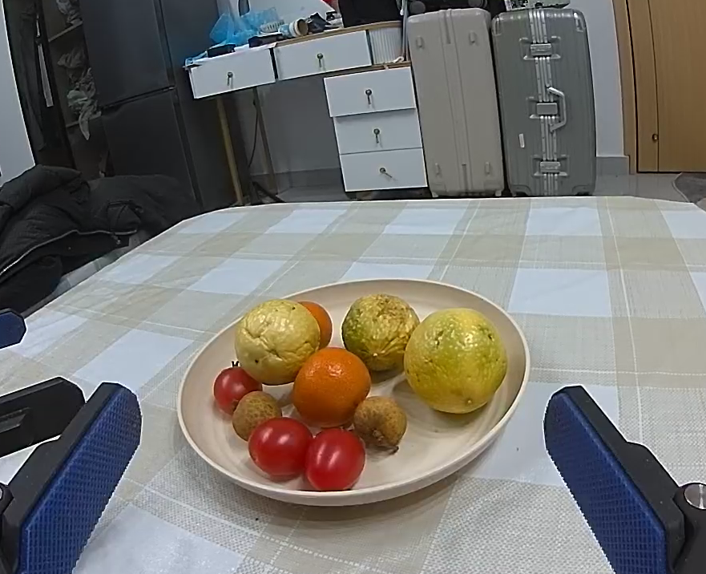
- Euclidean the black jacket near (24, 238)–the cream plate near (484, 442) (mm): 838
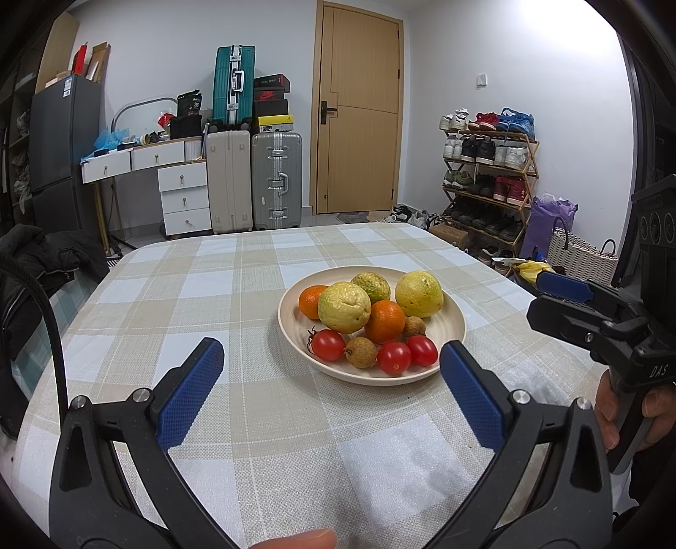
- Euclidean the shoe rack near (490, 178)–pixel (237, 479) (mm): 2190
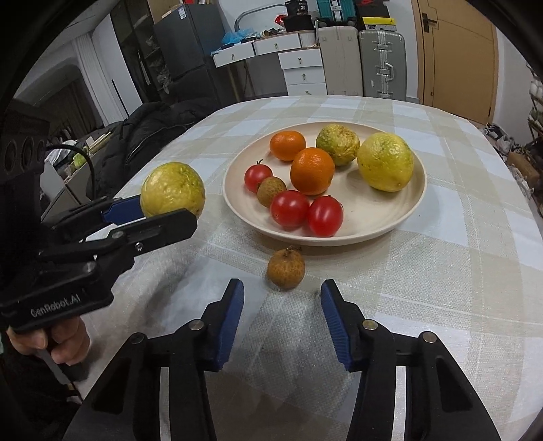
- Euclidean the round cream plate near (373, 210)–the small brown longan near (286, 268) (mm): 96
